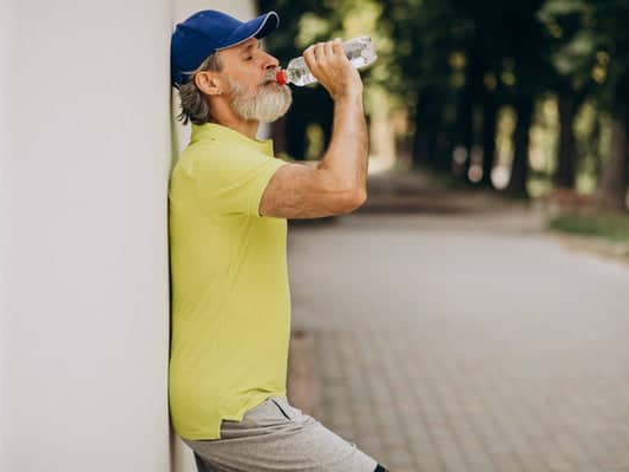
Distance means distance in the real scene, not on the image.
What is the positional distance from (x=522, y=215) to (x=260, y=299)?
24.3 meters

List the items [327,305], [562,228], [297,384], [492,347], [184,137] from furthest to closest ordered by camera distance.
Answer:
[562,228]
[327,305]
[492,347]
[297,384]
[184,137]

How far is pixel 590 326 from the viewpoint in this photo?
34.3ft

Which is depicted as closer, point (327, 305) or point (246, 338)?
point (246, 338)

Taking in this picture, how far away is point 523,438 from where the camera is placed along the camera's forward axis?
21.1 ft

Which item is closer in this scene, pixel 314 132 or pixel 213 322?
pixel 213 322

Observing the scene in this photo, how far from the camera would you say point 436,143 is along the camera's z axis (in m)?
51.4

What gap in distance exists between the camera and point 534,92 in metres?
27.8

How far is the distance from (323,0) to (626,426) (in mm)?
17742

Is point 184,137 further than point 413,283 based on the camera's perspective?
No

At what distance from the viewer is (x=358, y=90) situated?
2684 mm

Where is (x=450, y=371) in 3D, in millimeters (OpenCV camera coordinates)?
(1056, 1051, 8326)

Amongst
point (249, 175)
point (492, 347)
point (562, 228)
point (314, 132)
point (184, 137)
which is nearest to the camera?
point (249, 175)

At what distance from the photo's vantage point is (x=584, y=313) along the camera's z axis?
11225 mm

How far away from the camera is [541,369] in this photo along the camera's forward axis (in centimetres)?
837

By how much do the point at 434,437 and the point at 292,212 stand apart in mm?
4246

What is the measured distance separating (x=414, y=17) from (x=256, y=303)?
34.0 metres

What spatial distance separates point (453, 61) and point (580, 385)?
109 feet

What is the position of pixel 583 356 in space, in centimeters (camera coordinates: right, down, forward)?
(224, 101, 893)

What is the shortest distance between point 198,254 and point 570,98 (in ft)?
83.5

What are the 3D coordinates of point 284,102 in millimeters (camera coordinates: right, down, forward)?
(-80, -364, 2908)

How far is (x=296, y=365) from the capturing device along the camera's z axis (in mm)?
8343

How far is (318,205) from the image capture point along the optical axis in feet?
8.19
